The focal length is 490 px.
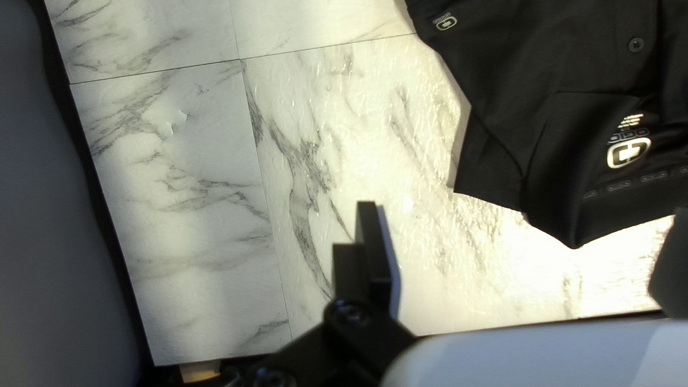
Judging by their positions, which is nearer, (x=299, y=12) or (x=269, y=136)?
(x=299, y=12)

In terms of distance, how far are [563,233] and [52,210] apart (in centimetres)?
45.9

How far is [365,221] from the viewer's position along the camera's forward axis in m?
0.13

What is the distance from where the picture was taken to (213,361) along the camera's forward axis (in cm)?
52.9

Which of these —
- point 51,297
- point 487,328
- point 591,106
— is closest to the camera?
point 51,297

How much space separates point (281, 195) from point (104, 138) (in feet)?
0.57

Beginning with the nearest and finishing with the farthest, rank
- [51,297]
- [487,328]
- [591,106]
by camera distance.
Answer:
1. [51,297]
2. [591,106]
3. [487,328]

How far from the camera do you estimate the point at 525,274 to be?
0.51 metres

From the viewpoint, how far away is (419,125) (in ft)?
1.50

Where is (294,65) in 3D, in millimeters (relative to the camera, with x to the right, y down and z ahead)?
(-44, -112, 437)

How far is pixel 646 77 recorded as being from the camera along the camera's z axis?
0.45m

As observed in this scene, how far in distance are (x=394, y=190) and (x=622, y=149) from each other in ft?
0.68

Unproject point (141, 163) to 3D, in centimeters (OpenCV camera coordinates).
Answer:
(-19.2, -2.8, 45.6)

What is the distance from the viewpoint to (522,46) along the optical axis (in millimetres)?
426

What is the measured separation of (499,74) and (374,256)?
0.36 metres

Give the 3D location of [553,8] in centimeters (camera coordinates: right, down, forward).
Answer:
(17.4, -15.3, 43.0)

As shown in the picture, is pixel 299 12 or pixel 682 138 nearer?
pixel 299 12

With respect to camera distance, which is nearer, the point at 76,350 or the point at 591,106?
the point at 76,350

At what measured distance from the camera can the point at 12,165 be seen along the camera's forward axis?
1.215ft

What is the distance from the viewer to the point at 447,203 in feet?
1.58

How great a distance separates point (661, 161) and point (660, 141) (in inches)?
0.79

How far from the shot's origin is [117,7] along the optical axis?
41.4cm

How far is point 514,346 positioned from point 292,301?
1.478 ft
